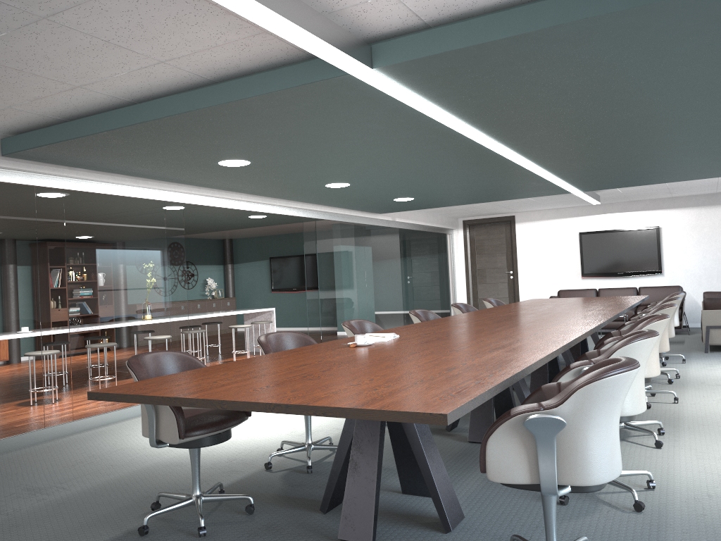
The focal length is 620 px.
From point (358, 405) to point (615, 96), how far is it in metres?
2.71

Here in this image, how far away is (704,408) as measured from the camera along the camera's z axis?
14.9 feet

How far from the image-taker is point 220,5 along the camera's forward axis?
252 centimetres

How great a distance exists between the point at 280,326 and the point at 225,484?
11.2m

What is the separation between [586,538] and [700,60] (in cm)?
228

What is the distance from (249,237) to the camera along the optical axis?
14895 millimetres

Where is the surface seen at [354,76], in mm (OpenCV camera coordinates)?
(-29, -928, 2988)

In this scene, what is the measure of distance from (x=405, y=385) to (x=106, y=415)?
3803 millimetres

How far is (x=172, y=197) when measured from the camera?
5.79m

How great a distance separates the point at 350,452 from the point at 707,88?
2.81m

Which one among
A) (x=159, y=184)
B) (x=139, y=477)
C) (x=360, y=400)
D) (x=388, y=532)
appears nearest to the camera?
(x=360, y=400)

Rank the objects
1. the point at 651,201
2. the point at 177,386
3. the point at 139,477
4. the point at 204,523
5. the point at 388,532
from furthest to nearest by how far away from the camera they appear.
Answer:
the point at 651,201
the point at 139,477
the point at 204,523
the point at 388,532
the point at 177,386

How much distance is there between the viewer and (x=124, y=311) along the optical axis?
5272 millimetres

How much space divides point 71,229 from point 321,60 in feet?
9.34

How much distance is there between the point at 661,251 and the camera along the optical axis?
10.6 metres

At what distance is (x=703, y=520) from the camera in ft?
8.43

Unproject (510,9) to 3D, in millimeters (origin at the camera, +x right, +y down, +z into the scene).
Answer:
(622, -1079, 2582)

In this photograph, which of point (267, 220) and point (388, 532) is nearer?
point (388, 532)

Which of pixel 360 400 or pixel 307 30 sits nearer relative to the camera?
pixel 360 400

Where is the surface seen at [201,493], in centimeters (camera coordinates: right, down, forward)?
(-73, 103, 288)

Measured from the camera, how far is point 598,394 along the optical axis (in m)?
1.85

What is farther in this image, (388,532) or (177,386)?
(388,532)

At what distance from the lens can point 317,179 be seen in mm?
5932
